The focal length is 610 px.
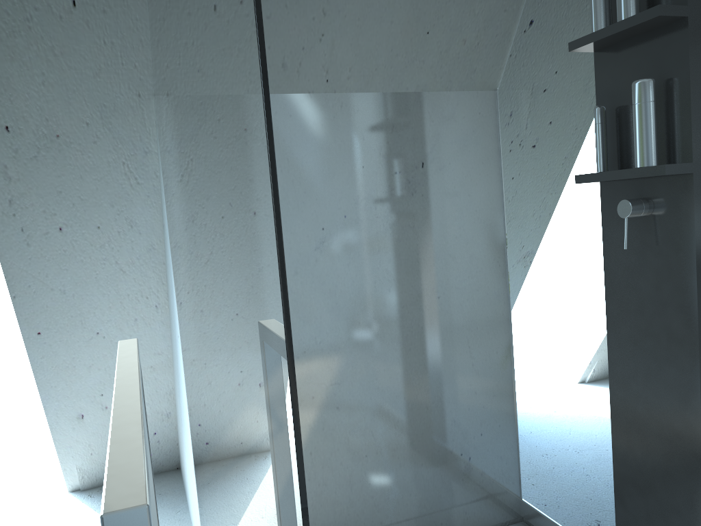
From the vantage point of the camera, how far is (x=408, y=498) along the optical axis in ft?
6.02

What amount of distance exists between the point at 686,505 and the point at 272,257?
4.12 feet

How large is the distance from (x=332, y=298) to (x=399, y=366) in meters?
0.29

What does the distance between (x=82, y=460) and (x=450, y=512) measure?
4.68ft

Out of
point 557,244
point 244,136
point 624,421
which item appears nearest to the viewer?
point 244,136

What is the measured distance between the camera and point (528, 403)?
188 cm

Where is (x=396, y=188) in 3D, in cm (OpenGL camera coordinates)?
(13, 22, -176)

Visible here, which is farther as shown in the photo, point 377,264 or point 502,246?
point 502,246

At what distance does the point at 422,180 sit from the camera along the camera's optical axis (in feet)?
5.87

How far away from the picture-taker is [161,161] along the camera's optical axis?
1502 millimetres

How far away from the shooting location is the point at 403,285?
179 cm

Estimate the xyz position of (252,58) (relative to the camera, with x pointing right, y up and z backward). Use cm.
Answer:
(-7, 14, -42)

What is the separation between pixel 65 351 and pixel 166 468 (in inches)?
33.5

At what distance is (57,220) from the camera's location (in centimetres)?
166

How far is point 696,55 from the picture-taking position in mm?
1164

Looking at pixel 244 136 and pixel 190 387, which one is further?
pixel 190 387

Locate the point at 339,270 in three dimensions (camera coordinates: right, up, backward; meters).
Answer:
(-0.03, -0.02, -1.72)

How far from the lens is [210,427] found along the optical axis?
1023mm

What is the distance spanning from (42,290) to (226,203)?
144 cm

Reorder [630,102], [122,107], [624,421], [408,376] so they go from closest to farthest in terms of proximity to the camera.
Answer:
[630,102]
[624,421]
[122,107]
[408,376]

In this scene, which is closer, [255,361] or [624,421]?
[255,361]

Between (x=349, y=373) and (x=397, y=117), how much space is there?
75 cm

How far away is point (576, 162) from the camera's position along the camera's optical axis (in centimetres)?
156
